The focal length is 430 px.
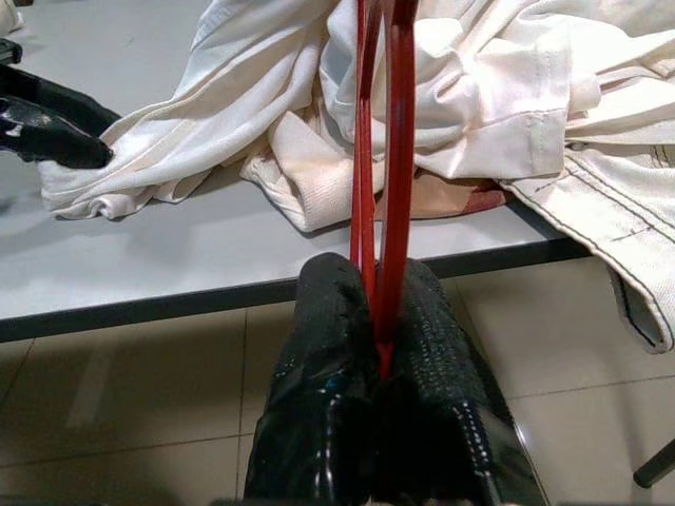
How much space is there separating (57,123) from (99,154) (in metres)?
0.024

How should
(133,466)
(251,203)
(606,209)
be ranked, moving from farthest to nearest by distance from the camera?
(133,466) → (251,203) → (606,209)

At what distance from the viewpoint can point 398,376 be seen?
0.196ft

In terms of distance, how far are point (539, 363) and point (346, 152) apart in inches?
36.07

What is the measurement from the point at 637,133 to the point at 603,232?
0.062m

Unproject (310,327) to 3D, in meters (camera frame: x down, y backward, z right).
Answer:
(0.012, -0.064, -0.004)

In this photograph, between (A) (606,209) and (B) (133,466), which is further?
(B) (133,466)

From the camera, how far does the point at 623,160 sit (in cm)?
18.8

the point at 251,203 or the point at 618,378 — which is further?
the point at 618,378

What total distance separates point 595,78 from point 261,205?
0.176 m

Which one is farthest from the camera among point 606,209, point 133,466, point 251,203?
point 133,466

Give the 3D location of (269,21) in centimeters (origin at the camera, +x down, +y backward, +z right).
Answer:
(-10.9, -20.0, -3.3)

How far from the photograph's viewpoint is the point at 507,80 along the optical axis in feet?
0.659

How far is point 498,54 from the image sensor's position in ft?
0.661

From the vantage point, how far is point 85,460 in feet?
2.847

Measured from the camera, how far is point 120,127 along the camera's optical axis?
9.25 inches

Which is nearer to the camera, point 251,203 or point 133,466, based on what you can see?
point 251,203

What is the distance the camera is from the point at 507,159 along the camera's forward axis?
0.194 m

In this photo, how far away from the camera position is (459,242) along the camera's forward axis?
0.192m

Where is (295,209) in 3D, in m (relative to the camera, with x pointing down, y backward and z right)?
(-0.019, -0.205, -0.021)

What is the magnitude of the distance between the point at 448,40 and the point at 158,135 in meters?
0.166

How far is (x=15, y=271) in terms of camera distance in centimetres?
20.6
